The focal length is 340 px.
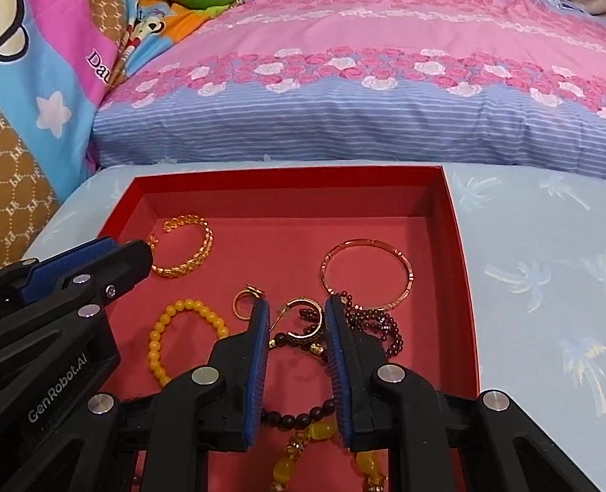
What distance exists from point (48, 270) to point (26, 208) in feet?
0.928

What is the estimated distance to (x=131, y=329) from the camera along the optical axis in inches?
8.74

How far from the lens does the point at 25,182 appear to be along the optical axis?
0.295 metres

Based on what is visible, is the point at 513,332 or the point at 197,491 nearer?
the point at 197,491

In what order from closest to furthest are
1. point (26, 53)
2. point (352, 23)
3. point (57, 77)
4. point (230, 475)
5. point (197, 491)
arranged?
1. point (197, 491)
2. point (230, 475)
3. point (26, 53)
4. point (57, 77)
5. point (352, 23)

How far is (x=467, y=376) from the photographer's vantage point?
13.4 cm

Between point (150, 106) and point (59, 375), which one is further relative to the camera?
point (150, 106)

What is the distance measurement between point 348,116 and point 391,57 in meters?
0.135

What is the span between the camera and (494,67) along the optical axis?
335mm

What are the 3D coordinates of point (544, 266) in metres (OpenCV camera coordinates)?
(0.170, 0.017, 0.200)

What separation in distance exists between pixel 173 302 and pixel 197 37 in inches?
22.01

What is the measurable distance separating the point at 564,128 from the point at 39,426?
16.15 inches

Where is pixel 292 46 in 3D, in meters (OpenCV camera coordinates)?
(-0.015, -0.282, 0.432)

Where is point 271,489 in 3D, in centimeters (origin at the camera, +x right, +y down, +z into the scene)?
(-1.5, 12.5, 14.4)

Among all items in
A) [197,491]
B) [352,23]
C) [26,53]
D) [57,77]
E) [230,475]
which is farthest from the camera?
[352,23]

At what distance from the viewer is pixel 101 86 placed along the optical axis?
16.09 inches

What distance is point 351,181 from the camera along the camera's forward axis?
232 millimetres

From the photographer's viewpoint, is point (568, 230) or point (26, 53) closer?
point (568, 230)

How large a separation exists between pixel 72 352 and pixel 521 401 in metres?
0.206

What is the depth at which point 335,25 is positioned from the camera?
47.9 cm

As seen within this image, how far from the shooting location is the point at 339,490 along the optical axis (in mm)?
143

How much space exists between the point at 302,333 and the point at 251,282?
0.178 ft

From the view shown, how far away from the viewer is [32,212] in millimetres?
310
